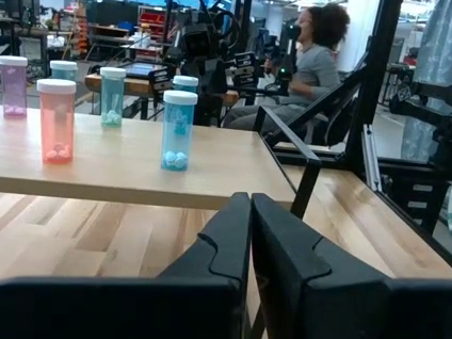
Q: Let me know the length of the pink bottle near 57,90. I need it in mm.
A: 64 mm
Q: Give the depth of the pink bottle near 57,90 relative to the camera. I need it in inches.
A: 10.0 in
